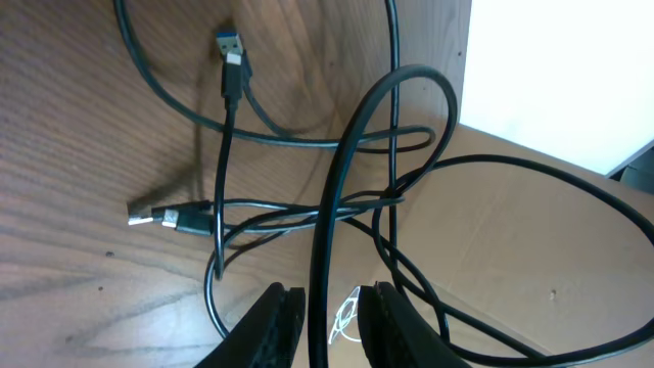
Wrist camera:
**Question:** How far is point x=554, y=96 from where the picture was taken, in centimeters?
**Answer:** Roughly 63.8 centimeters.

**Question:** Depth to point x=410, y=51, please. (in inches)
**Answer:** Somewhere near 16.8 inches.

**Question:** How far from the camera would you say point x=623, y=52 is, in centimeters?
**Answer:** Roughly 48.9 centimeters.

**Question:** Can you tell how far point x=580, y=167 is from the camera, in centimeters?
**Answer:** 79.2 centimeters or so.

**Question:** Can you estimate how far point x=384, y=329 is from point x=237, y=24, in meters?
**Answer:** 0.189 meters or so.

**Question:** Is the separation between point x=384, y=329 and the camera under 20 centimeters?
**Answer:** Yes

